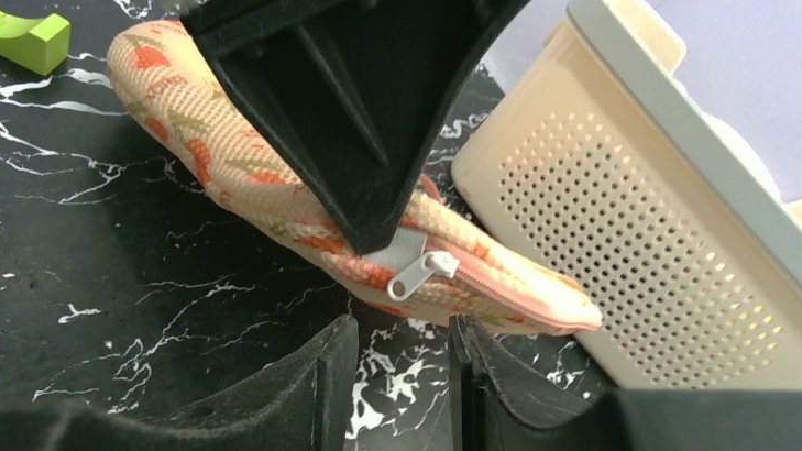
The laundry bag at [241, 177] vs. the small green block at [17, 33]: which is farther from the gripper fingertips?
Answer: small green block
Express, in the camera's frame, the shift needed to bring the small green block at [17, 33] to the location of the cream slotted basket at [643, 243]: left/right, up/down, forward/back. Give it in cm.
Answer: right by 38.1, down by 10.6, forward by 10.9
